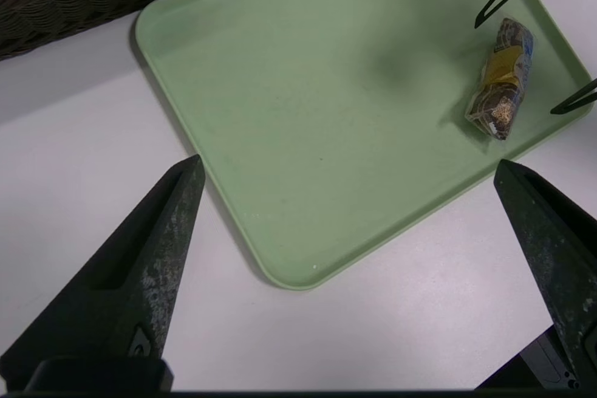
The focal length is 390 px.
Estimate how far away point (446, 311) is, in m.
0.327
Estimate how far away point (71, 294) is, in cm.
7.1
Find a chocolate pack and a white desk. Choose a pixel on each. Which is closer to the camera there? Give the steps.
Chocolate pack: pixel (501, 79), depth ≈ 34.6 cm
White desk: pixel (51, 119), depth ≈ 30.2 cm
Depths: 30.2 < 34.6
Answer: white desk
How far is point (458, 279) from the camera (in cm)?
33.5
